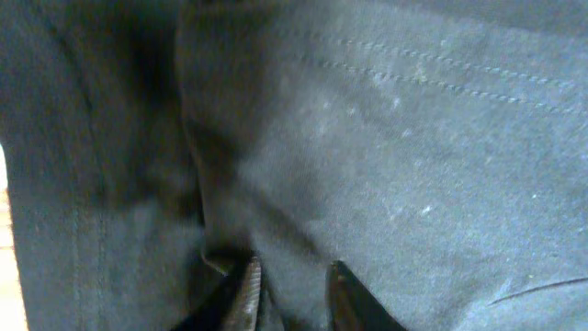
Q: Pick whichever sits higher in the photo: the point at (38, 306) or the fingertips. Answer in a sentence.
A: In the photo, the fingertips appear higher than the point at (38, 306).
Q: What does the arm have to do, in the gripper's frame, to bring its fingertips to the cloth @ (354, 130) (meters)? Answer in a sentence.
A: Using the gripper's own axes, the move from the fingertips to the cloth @ (354, 130) is 0.020m to the right, 0.040m up and 0.020m forward.
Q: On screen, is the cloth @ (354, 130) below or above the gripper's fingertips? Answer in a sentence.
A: The cloth @ (354, 130) appears above the gripper's fingertips in the shot.
